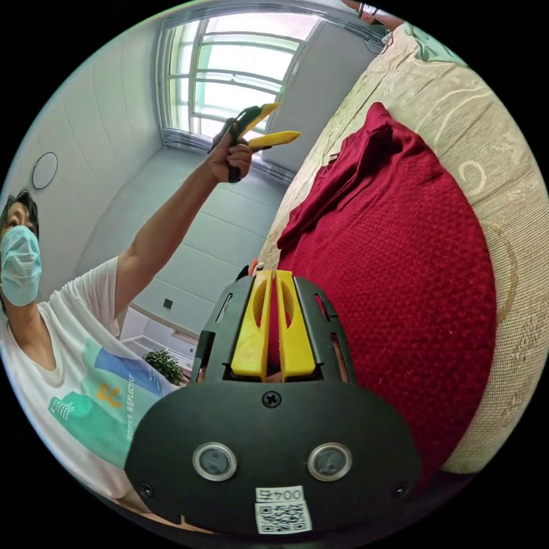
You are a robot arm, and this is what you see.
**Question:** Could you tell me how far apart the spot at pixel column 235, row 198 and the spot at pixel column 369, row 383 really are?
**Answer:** 2560 mm

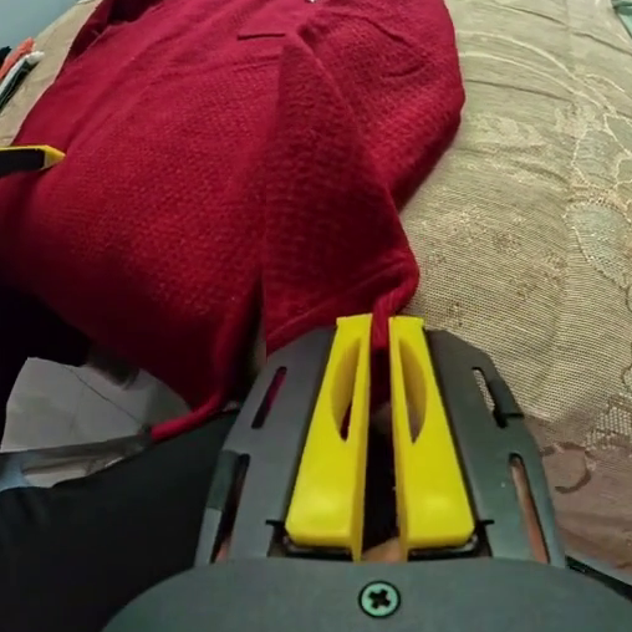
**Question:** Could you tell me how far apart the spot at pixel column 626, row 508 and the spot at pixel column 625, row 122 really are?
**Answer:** 327 mm

